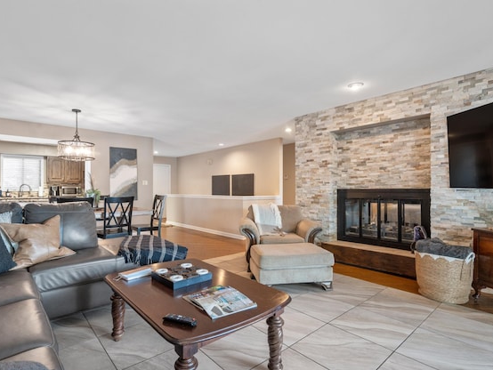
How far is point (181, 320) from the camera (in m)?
1.293
